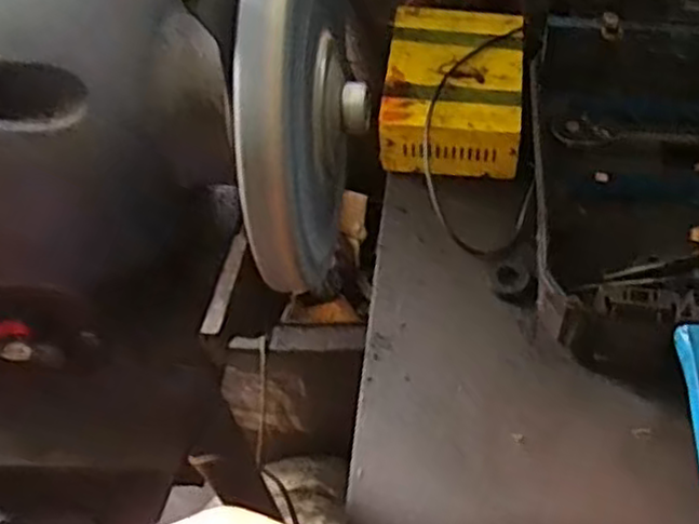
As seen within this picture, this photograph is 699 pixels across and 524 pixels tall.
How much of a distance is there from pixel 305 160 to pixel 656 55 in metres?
0.594

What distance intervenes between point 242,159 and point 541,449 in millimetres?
471

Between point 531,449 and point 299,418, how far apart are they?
0.604 m

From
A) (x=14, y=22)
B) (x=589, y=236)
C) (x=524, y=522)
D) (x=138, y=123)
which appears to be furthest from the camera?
(x=589, y=236)

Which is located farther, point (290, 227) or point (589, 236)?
point (589, 236)

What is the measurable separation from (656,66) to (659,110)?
1.78 inches

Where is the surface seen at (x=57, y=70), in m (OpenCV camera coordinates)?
(-0.087, -0.059, 0.261)

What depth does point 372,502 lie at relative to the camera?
2.064 ft

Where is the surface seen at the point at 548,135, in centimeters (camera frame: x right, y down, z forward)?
(19.6, -12.5, 74.5)

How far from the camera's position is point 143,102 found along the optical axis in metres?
0.281

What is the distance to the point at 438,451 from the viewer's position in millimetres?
650

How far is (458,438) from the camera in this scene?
653mm

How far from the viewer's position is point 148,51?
27.9 centimetres

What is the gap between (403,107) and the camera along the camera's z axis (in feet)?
2.488

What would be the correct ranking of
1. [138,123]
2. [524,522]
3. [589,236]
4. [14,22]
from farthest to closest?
1. [589,236]
2. [524,522]
3. [138,123]
4. [14,22]

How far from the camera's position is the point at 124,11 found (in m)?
0.274

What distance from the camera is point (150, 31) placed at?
0.280 m

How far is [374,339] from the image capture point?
70.6 cm

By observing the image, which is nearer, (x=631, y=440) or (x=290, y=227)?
(x=290, y=227)

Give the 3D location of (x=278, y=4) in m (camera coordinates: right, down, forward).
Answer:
(-0.020, -0.077, 0.241)

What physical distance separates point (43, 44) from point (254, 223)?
0.270 ft

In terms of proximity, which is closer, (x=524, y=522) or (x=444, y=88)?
(x=524, y=522)

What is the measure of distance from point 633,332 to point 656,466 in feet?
0.363
